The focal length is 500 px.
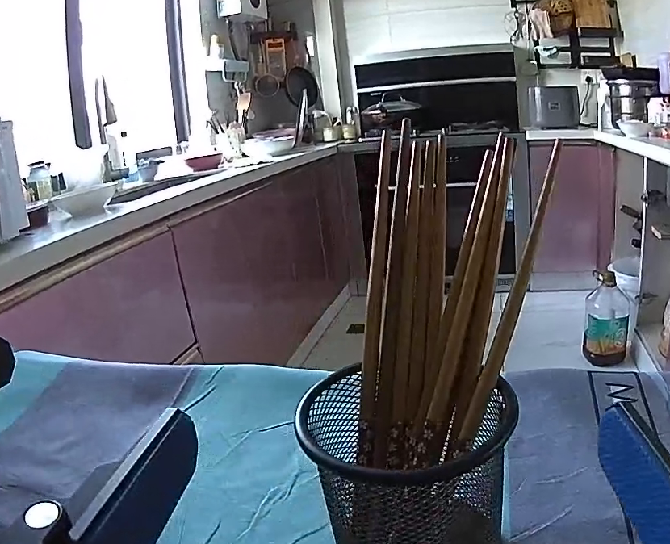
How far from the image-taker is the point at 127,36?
1.826 meters

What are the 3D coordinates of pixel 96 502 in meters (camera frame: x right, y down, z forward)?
(-0.042, 0.039, 0.071)

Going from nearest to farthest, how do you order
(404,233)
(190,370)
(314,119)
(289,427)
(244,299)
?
(404,233) < (289,427) < (190,370) < (244,299) < (314,119)

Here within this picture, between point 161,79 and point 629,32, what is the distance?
7.546 ft

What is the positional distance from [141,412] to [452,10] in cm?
264.6

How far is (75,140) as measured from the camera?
62.55 inches

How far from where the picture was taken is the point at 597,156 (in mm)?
1932

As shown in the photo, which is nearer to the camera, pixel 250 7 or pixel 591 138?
pixel 591 138

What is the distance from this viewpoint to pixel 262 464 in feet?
0.975

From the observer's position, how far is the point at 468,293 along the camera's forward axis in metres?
0.209

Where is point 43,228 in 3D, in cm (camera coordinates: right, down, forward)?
(-64.9, -9.6, 95.7)

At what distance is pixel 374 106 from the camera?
7.669 ft

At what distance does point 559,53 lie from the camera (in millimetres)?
2261

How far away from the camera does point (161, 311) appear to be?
1062 mm

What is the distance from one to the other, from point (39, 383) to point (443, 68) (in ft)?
8.065

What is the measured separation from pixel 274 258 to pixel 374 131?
105.1 cm

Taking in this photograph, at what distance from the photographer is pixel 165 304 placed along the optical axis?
108.2 centimetres

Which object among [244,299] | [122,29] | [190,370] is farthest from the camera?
[122,29]

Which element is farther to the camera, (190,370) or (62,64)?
(62,64)

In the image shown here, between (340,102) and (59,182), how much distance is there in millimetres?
1695

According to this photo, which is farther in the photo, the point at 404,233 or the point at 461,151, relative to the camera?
the point at 461,151

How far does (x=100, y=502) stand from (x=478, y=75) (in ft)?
8.669

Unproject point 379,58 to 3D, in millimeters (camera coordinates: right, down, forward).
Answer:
(220, -1155, 2502)
